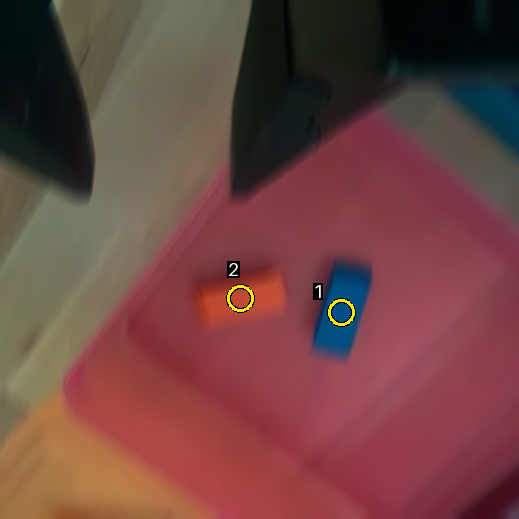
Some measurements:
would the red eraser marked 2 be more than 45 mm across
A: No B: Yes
A

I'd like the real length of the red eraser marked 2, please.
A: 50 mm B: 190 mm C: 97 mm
A

